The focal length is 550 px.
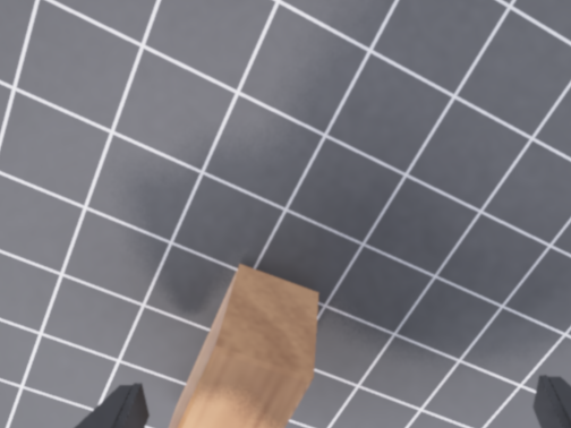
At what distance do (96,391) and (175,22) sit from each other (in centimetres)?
10.0

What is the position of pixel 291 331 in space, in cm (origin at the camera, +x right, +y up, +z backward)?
(0.2, -2.5, -11.8)

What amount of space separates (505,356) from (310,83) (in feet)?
0.29

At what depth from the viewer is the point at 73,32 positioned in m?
0.11

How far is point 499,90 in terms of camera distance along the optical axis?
0.355 ft

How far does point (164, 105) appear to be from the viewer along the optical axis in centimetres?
11.7

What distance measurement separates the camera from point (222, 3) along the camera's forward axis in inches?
4.19

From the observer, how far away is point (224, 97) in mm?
115

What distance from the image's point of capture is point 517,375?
14.2cm

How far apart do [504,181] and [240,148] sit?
0.06 m

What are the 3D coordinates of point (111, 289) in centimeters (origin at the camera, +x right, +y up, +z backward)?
(-4.1, -1.8, -14.0)

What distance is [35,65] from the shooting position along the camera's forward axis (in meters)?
0.12

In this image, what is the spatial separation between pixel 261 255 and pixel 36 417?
0.08 meters

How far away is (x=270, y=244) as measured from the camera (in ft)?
0.43

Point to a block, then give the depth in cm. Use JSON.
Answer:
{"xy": [244, 381], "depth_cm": 11.0}
